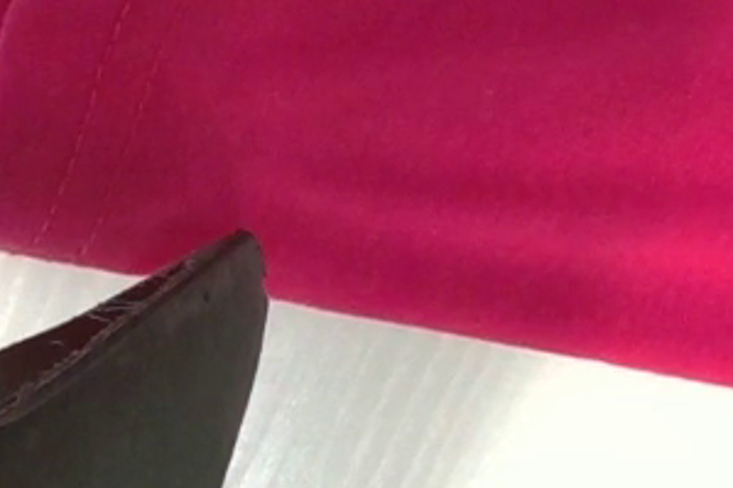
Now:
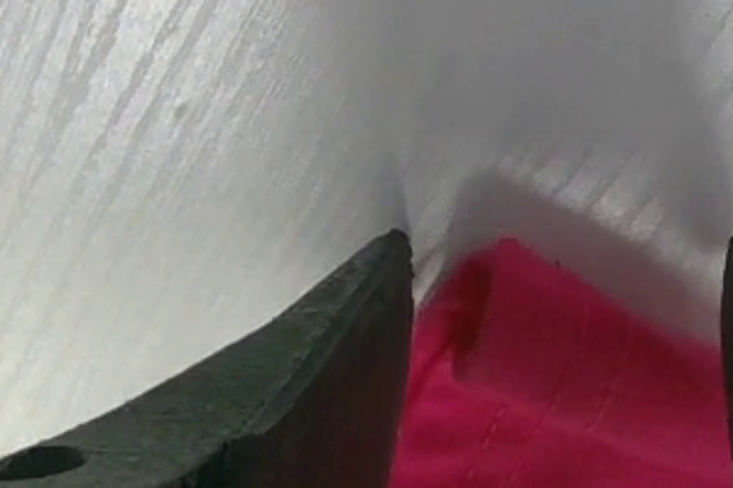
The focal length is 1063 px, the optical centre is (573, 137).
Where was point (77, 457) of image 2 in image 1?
on the gripper
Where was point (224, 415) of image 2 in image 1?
on the gripper
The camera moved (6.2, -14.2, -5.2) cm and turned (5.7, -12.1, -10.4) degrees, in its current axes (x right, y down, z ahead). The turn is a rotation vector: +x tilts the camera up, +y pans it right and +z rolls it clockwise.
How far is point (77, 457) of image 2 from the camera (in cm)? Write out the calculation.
Same point in image 1: it moves with the camera, so can't triangulate
Estimated depth ≈ 7.4 cm
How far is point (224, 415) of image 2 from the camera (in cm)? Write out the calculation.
Same point in image 1: it moves with the camera, so can't triangulate
Estimated depth ≈ 8.4 cm
